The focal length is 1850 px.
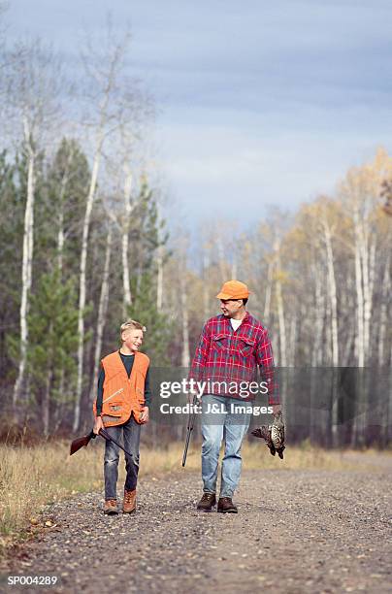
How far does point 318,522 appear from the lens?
1714 cm

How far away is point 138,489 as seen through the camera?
23172 millimetres

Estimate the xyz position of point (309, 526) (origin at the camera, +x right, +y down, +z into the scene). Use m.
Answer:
(1.00, 2.04, 16.45)

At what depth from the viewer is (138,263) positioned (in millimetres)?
72900

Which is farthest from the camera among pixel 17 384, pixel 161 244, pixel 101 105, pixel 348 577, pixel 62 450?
pixel 161 244

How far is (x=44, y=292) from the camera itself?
55187mm

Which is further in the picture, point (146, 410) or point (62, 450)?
point (62, 450)

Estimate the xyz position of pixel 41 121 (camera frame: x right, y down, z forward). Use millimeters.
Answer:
(-4655, -5268, 55756)

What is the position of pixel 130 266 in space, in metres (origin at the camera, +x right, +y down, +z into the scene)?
(-2.58, -1.20, 72.90)

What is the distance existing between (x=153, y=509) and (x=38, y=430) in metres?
21.1

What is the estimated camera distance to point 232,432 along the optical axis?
17813mm

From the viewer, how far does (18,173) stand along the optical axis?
61.0 m

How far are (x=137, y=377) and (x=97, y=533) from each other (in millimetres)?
2650

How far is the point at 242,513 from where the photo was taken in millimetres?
17685

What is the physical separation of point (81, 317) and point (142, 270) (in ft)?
56.1

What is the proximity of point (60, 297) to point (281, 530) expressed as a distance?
3977 centimetres

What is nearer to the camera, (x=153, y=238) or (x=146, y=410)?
(x=146, y=410)

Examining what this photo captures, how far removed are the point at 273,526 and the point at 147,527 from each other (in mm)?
1139

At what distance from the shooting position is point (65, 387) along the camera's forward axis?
191 ft

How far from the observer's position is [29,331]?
2192 inches

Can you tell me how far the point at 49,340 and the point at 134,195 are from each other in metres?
12.3

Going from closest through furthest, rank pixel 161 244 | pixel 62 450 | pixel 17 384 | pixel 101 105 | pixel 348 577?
pixel 348 577 < pixel 62 450 < pixel 17 384 < pixel 101 105 < pixel 161 244

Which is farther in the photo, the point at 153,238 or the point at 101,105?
the point at 153,238
